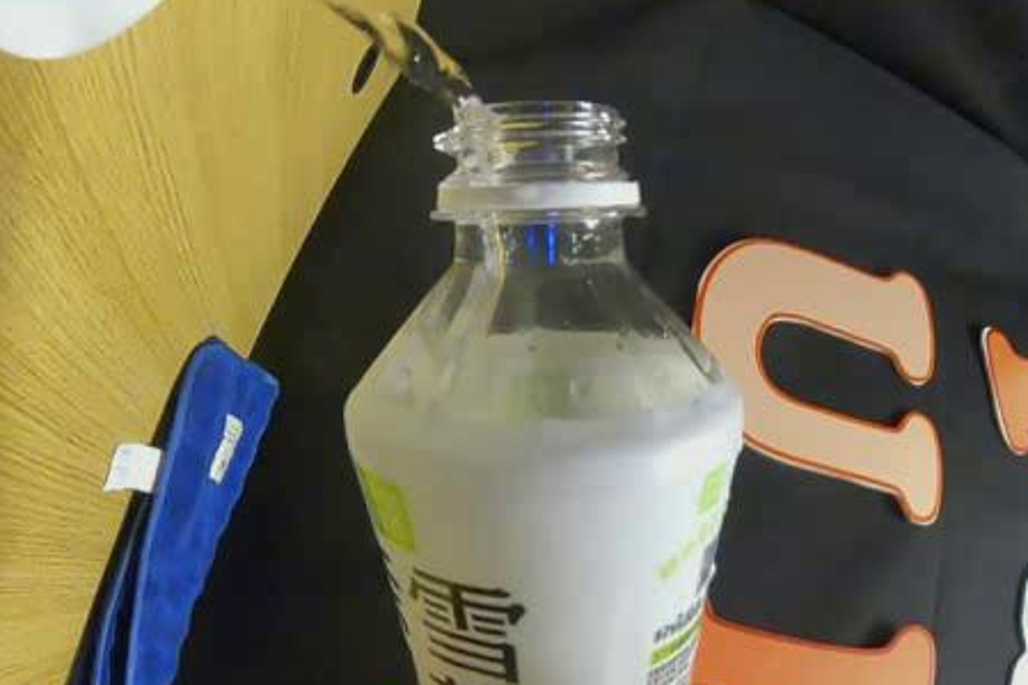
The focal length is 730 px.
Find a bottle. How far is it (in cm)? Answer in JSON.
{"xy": [543, 541], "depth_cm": 8.1}
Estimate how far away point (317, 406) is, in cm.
54.3
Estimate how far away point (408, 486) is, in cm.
8.4
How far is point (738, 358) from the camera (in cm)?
61.9
